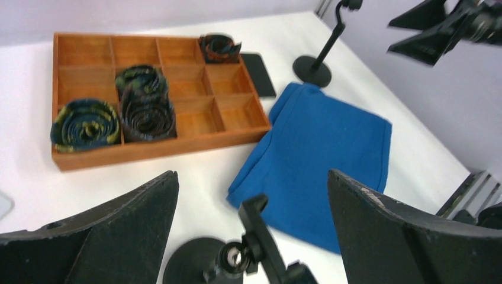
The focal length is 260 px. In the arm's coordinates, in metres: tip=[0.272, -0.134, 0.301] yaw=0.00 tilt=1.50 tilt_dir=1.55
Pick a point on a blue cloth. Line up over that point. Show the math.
Blue cloth: at (325, 136)
Going straight down, the gripper lands at: (201, 262)
Gap right in the picture ~ 0.224 m
Gap up in the picture ~ 0.246 m
Picture right, in the arm's axes = (cos(yaw), sin(yaw)) = (cos(0.00), sin(0.00)) = (1.000, 0.000)
Picture up, in the arm's axes = (-sin(yaw), cos(yaw)) = (0.000, 1.000)
Move = gap right * picture right + gap up * picture up = 0.224 * (1.000, 0.000) + 0.246 * (0.000, 1.000) = (0.224, 0.246) m
New position = tip + move = (0.272, -0.134) + (0.224, 0.246) = (0.496, 0.112) m
Length of the move = sqrt(0.224**2 + 0.246**2) = 0.333 m
Lined up before moving (within 0.02 m)? 0.333 >= 0.02, so no
